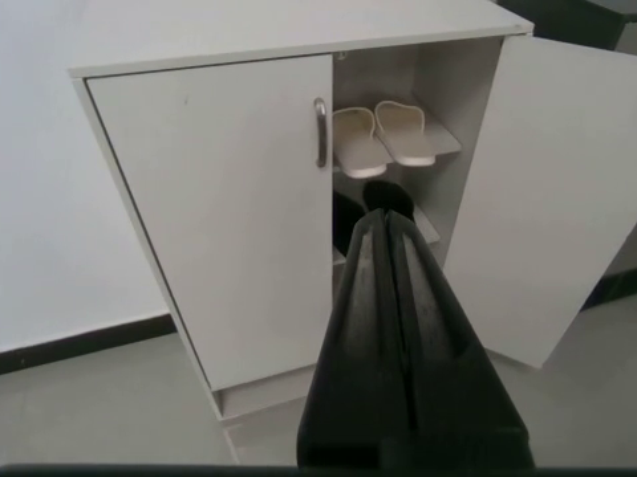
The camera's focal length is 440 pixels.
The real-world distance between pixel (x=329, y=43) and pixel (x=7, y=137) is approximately 560 mm.
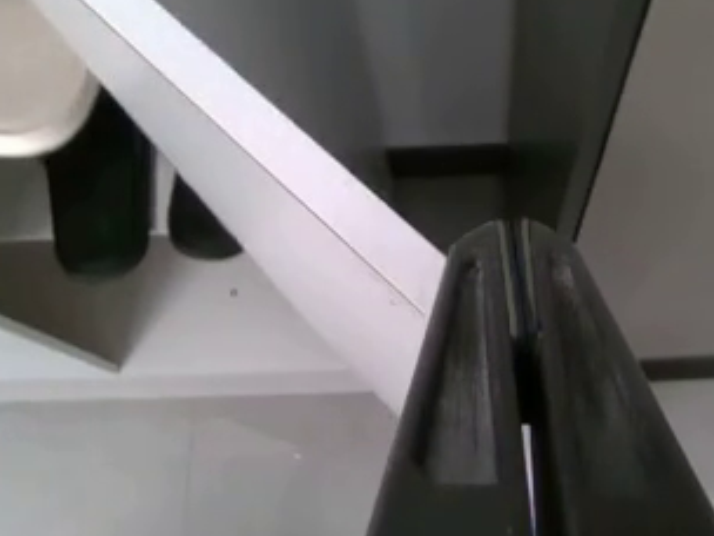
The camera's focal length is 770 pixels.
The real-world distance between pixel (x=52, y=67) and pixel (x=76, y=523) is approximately 782 mm.
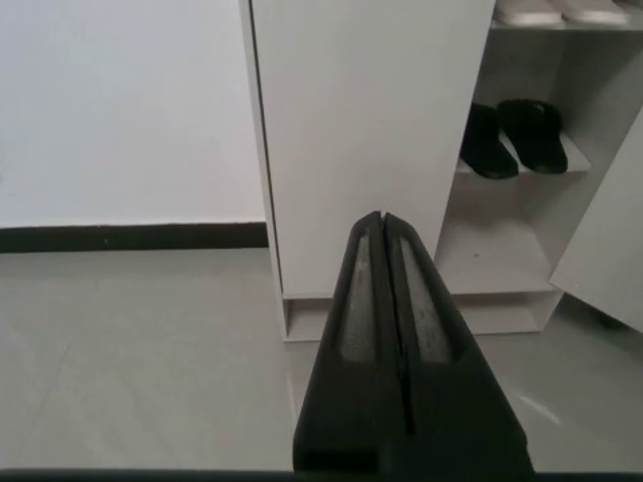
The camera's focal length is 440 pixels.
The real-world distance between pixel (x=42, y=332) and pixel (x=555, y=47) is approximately 1108 mm.
